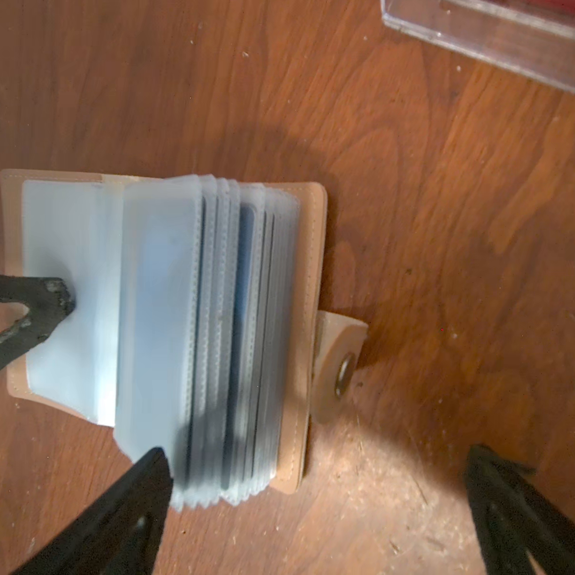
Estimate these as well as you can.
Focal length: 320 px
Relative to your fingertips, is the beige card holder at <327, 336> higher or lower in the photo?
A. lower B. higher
B
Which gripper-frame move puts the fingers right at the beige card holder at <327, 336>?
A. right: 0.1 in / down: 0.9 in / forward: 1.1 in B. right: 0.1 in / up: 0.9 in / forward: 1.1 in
B
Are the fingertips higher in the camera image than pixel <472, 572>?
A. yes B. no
A
